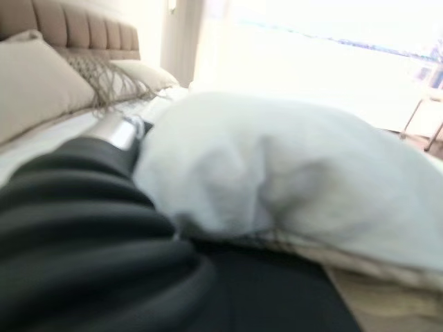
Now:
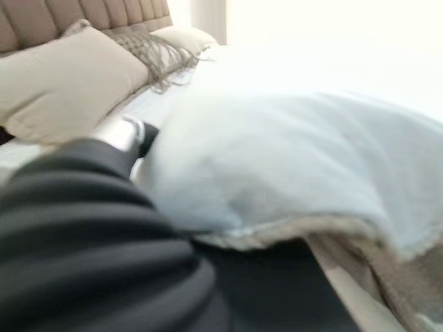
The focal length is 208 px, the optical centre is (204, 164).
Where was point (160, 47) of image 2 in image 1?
[115, 75]
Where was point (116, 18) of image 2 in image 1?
[76, 38]
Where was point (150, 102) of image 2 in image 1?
[87, 124]
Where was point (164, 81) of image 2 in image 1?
[111, 108]
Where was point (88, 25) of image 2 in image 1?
[39, 37]
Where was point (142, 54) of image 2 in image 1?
[92, 77]
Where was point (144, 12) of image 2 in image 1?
[110, 40]
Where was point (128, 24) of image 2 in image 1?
[89, 47]
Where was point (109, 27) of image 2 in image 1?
[65, 45]
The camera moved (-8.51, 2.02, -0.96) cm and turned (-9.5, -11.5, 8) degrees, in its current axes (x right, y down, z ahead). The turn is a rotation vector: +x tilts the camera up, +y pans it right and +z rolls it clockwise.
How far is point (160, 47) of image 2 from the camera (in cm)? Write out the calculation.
Same point in image 1: (115, 75)
Lens distortion: small
Corrected for the turn = (115, 75) rotated by (9.5, 11.5, -8) degrees = (142, 50)
Disparity in x = 142 - 160 = -18 px
Pixels from centre = 142 - 204 = -62 px
Depth = (focal length · move right - pixels from centre · move ahead) / disparity = (208 · (-8.51) - (-62) · (-0.96)) / (-18) = (-1770.08 - 59.52) / (-18) = -1829.6 / (-18) = 101.6 cm
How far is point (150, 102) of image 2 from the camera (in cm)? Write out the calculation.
Same point in image 1: (87, 124)
Lens distortion: small
Corrected for the turn = (87, 124) rotated by (9.5, 11.5, -8) degrees = (127, 105)
Disparity in x = 127 - 150 = -23 px
Pixels from centre = 127 - 204 = -77 px
Depth = (focal length · move right - pixels from centre · move ahead) / disparity = (208 · (-8.51) - (-77) · (-0.96)) / (-23) = (-1770.08 - 73.92) / (-23) = -1844 / (-23) = 80.2 cm
